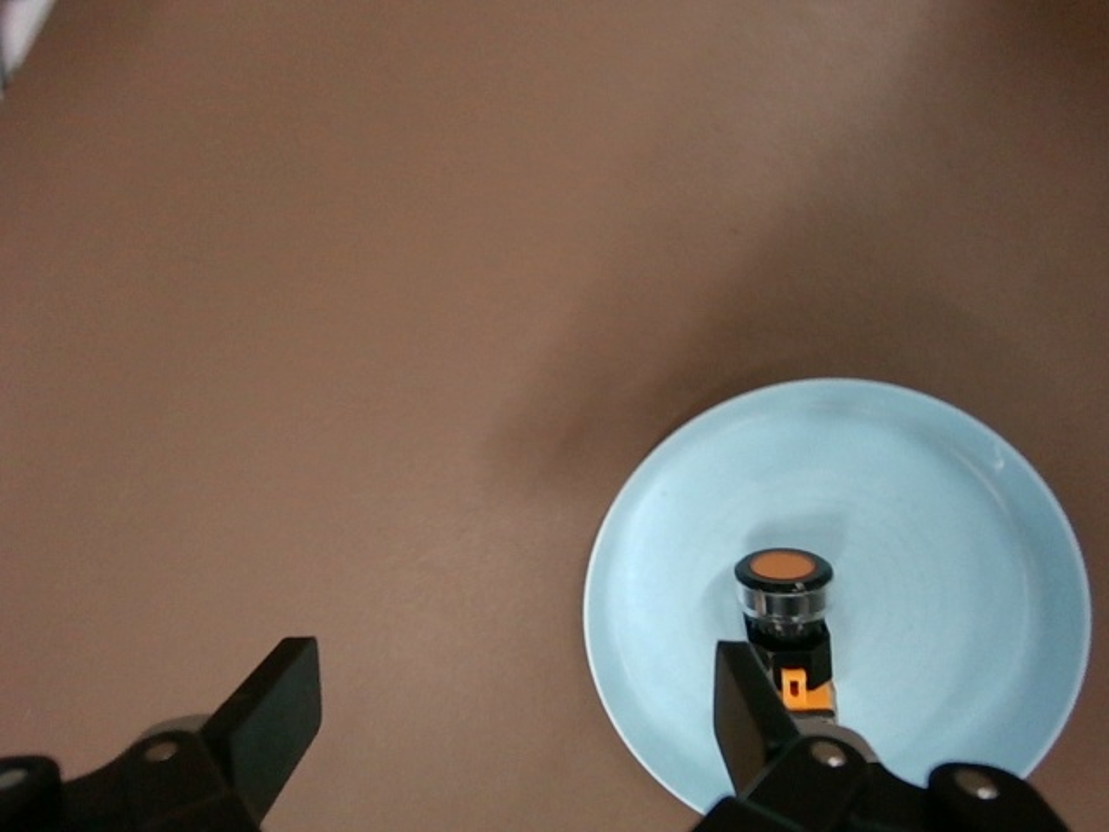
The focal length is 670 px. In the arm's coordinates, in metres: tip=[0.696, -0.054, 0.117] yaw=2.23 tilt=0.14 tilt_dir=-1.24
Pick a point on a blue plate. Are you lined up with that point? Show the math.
Blue plate: pixel (960, 593)
Going straight down, the gripper lands at: (573, 558)
Error right in the image ≈ 0.152 m
Error up in the image ≈ -0.011 m
Image right, in the arm's axes = (cos(yaw), sin(yaw)) = (cos(2.23), sin(2.23)) = (-0.612, 0.790)
Image up, in the arm's axes = (-sin(yaw), cos(yaw)) = (-0.790, -0.612)
Move = error right × image right + error up × image up = 0.152 × (-0.612, 0.790) + (-0.011) × (-0.790, -0.612) = (-0.084, 0.127) m
Goal = tip + move = (0.696, -0.054) + (-0.084, 0.127) = (0.612, 0.073) m
Length of the move = √((-0.084)² + 0.127²) = 0.152 m
Lined up (within 0.02 m)? 0.152 ≥ 0.02, so no
